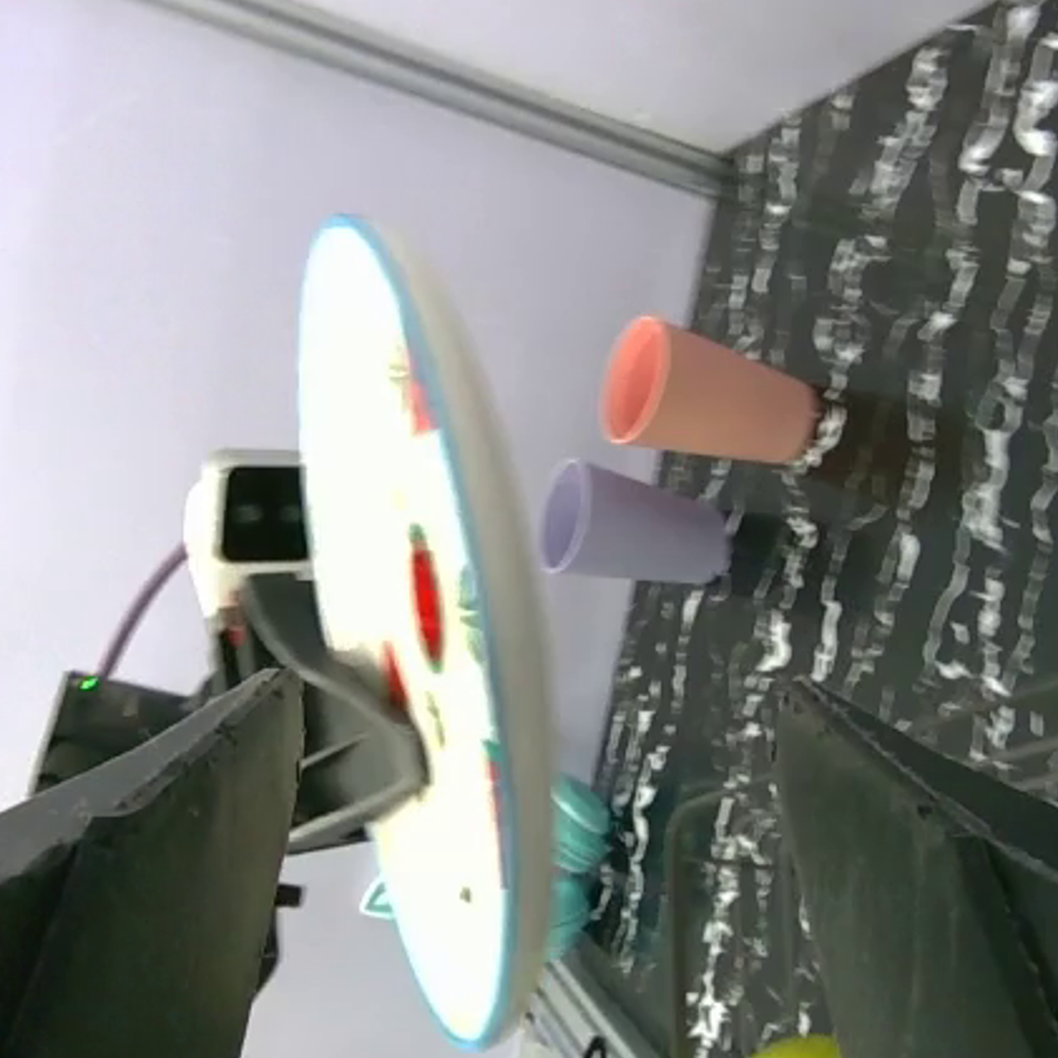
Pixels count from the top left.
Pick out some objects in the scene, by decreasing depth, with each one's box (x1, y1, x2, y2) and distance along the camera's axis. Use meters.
- teal bowl: [548, 877, 588, 960]; 0.834 m
- teal bowl: [553, 777, 611, 875]; 0.817 m
- purple cup: [540, 460, 729, 583]; 0.699 m
- orange cup: [603, 317, 819, 462]; 0.622 m

